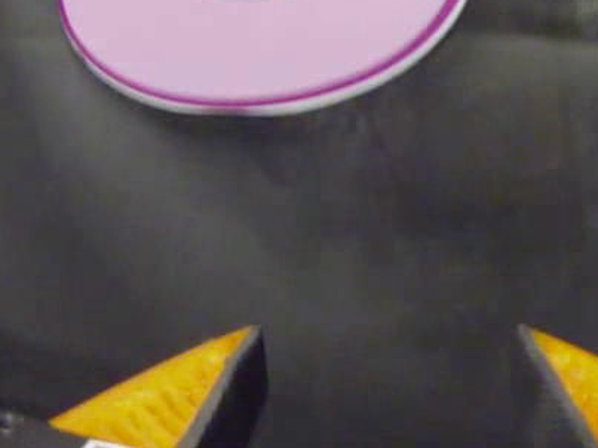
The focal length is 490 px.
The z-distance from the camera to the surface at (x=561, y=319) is 249 mm.
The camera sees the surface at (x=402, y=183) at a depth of 238 mm.
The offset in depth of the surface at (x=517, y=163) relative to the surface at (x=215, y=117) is -38 mm.
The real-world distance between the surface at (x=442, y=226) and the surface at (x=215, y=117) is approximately 137 mm.
